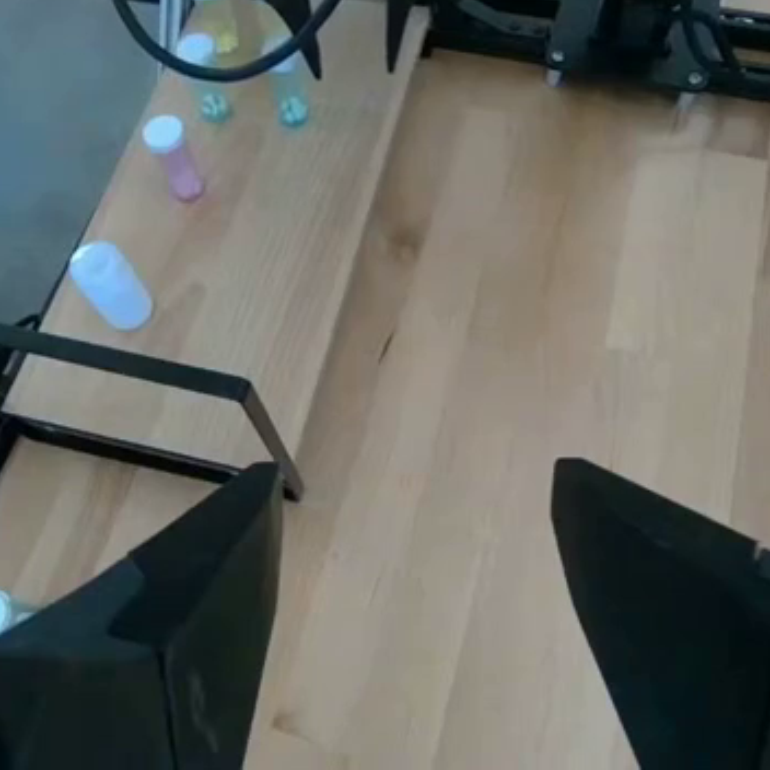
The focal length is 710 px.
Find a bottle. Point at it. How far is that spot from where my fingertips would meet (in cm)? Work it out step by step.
Where the fingertips would meet: at (427, 490), depth ≈ 10.9 cm
Bottle: at (165, 134), depth ≈ 45.9 cm
Ahead = object depth - fingertip depth = 45.9 - 10.9 = 35.0 cm
Right of the fingertips ≈ -13.7 cm
Down from the fingertips ≈ -17.2 cm
Straight-line distance = sqrt(ahead^2 + right^2 + down^2) = sqrt(35.0^2 + (-13.7)^2 + (-17.2)^2) = 41.3 cm
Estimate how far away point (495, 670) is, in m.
0.413
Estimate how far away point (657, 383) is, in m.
0.477
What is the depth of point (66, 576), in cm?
45.6
